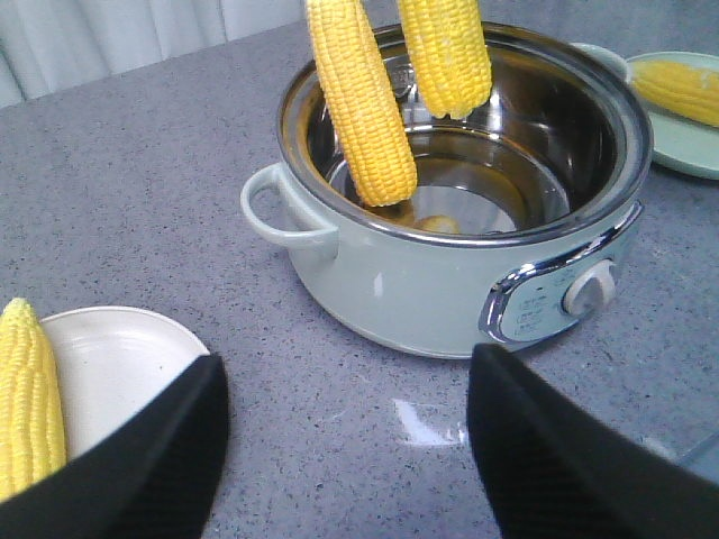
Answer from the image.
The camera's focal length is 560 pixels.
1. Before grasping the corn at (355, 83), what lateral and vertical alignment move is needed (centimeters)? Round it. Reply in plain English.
Depth aside, aligning with the corn at (355, 83) needs a move of 1 cm to the right and 4 cm up.
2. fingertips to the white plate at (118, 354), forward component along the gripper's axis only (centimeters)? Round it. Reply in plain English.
In the gripper's forward direction, the gap from the tips to the white plate at (118, 354) measures 24 cm.
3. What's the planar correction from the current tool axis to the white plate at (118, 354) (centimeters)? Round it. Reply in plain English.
To line the gripper up with the white plate at (118, 354) in its own frame, it should move 16 cm to the left and 14 cm down.
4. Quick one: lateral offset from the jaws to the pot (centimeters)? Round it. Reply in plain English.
The side offset from the fingertips to the pot works out to 15 cm to the right.
